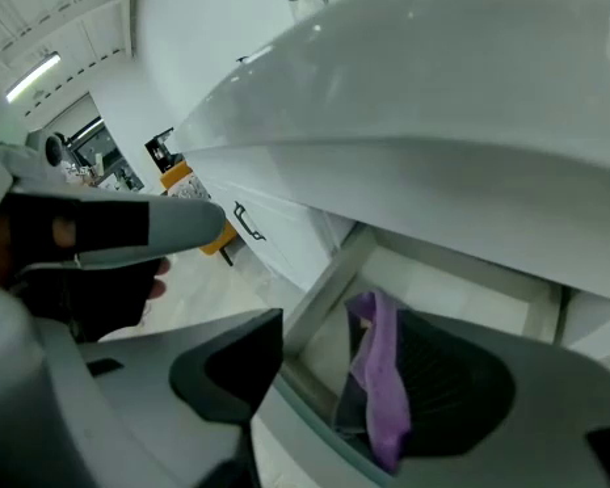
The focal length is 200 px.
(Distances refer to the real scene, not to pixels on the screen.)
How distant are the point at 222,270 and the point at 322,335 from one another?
46.53 inches

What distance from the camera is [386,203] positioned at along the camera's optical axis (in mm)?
130

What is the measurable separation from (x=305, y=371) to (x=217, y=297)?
1.096 meters

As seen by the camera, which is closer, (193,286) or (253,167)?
(253,167)

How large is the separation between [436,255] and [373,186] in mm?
153

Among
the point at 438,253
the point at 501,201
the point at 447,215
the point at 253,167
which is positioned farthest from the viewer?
the point at 253,167

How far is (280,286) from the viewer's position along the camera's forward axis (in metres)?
1.035

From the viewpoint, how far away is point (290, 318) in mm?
244

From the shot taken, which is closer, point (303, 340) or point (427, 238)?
point (427, 238)

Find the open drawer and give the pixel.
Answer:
(440, 286)

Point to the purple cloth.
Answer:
(378, 391)

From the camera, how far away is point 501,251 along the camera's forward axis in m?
0.086

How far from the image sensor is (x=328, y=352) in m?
0.247

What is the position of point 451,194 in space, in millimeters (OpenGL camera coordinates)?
(80, 25, -87)

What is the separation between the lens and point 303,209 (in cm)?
23.1

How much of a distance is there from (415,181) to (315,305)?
7.78 inches

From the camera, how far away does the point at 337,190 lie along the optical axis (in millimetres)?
160

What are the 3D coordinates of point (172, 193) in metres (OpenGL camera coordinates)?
(-0.699, 0.238, -0.941)

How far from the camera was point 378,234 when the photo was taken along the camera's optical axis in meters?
0.271
